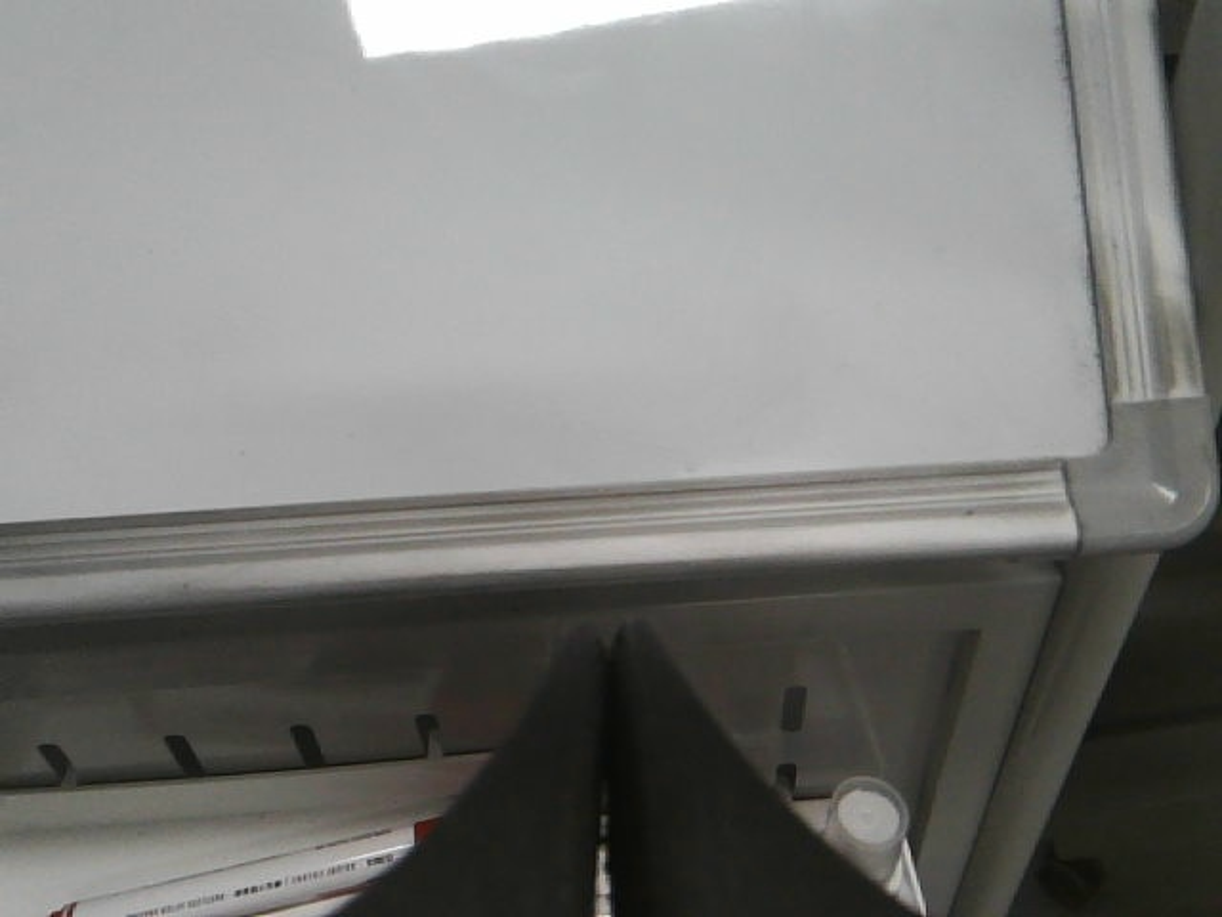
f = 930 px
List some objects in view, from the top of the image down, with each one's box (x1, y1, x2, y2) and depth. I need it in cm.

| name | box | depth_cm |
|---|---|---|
| white cylindrical tube | [823, 778, 909, 885] | 21.5 |
| white cylindrical tube | [50, 820, 437, 917] | 30.2 |

